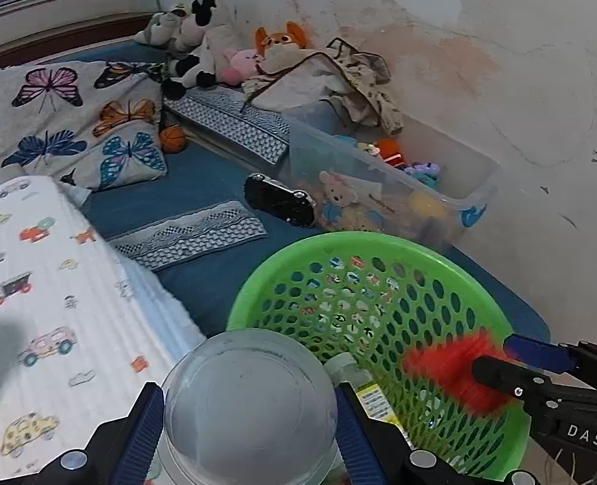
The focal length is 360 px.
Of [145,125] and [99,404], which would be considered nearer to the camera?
[99,404]

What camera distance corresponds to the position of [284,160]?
91.0cm

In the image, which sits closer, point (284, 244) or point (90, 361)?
point (90, 361)

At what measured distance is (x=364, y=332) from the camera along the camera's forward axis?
422 mm

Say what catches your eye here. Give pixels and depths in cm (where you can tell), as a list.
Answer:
- clear plastic dome lid (249,417)
- printed quilt (57,275): 27.5 cm

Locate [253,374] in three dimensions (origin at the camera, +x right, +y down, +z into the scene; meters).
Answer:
(-0.016, 0.048, 0.126)

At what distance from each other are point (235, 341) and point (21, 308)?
23.9cm

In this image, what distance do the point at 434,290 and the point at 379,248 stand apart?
0.245 ft

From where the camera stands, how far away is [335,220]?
80.7 centimetres

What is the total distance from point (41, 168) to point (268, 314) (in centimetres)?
88.7

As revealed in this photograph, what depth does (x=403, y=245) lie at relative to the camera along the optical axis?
1.177 ft

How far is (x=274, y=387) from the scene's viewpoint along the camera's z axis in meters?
0.124

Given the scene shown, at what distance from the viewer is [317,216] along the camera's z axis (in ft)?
2.744

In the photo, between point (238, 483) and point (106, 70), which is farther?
point (106, 70)

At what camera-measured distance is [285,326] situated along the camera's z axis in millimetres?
367

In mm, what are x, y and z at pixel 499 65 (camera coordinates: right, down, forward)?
(456, -406, 652)

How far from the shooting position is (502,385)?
0.182 metres

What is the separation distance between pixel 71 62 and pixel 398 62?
0.921m
